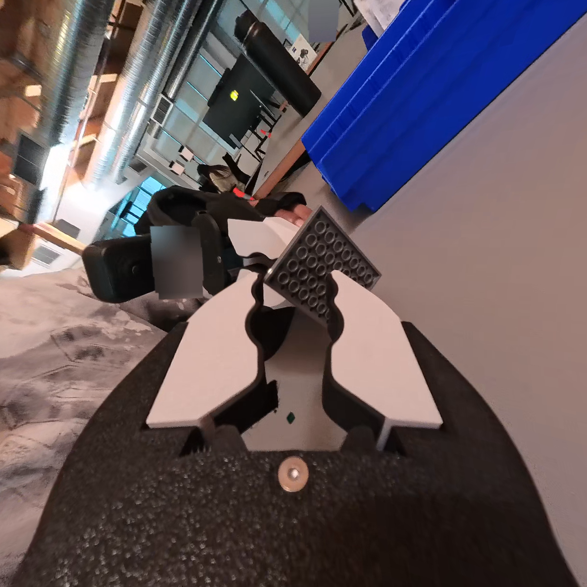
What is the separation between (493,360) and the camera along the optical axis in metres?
0.15

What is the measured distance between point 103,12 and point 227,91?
2.20 m

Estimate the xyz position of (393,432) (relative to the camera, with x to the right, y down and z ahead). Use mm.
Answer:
(24, 33, 62)

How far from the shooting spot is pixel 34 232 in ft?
13.05

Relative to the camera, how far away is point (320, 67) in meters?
1.29

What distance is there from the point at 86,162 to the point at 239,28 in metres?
5.86

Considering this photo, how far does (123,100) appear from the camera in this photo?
444.2 centimetres

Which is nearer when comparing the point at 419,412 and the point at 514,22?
the point at 419,412

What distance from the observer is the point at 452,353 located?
0.569 feet

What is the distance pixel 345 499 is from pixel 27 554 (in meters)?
0.06

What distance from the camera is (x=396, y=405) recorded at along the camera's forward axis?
0.07 m

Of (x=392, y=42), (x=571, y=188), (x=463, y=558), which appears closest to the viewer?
(x=463, y=558)

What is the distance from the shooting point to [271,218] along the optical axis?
0.557 ft

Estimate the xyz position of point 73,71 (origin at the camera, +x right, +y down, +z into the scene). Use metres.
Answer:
(-2.378, -2.392, 2.790)

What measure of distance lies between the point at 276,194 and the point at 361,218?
193 mm

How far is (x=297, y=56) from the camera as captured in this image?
2.44 meters

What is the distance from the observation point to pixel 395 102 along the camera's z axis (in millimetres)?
259

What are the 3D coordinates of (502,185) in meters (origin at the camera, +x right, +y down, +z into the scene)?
(0.172, -0.088, 0.212)

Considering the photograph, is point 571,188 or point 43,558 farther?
point 571,188

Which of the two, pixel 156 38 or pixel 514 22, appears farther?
pixel 156 38

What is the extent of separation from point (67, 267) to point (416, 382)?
591.2 cm

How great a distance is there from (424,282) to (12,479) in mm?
343

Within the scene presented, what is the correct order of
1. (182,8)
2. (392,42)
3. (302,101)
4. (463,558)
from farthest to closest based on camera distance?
(182,8) → (302,101) → (392,42) → (463,558)
